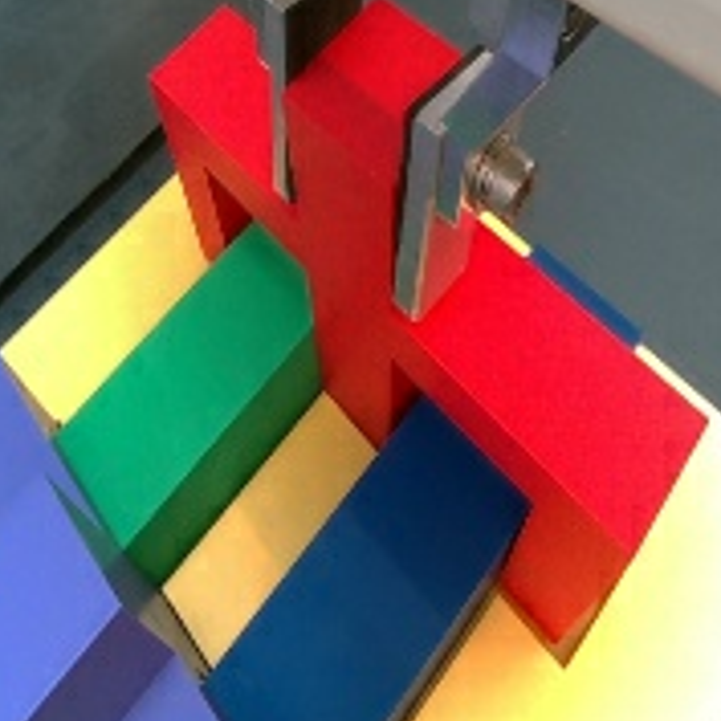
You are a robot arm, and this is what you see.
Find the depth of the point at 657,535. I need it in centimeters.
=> 19.1 centimeters
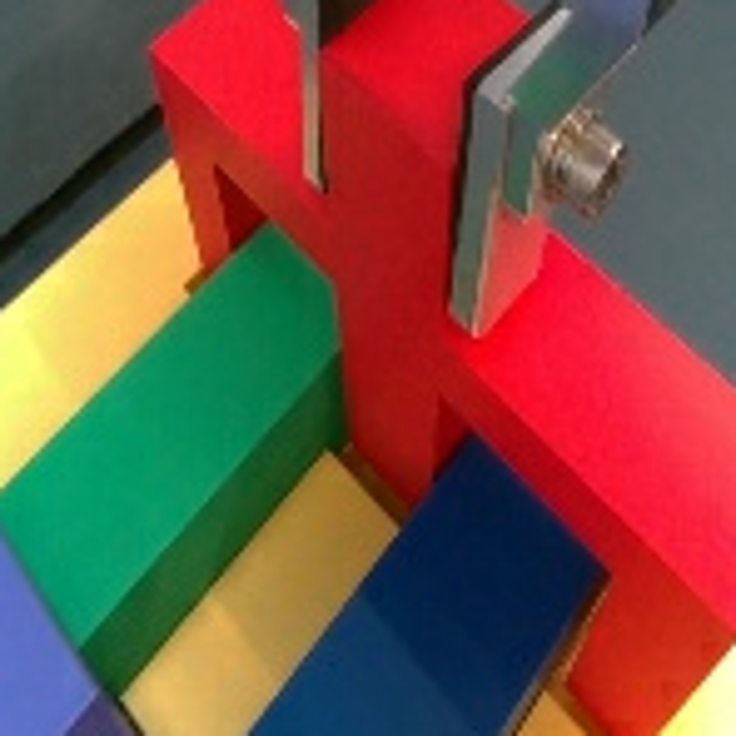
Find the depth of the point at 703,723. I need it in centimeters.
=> 18.0 centimeters
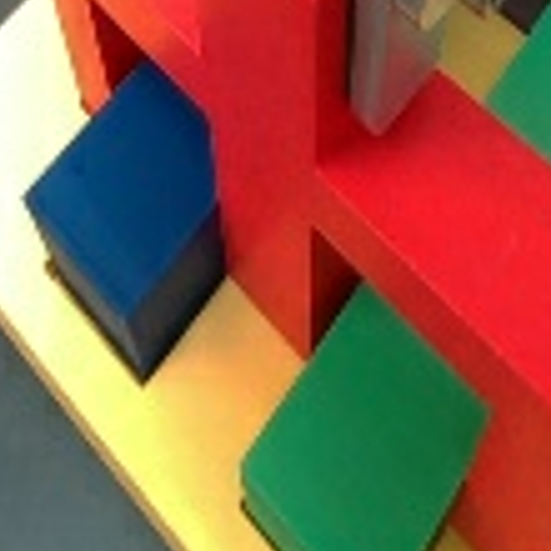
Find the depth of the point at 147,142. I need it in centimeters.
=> 18.8 centimeters
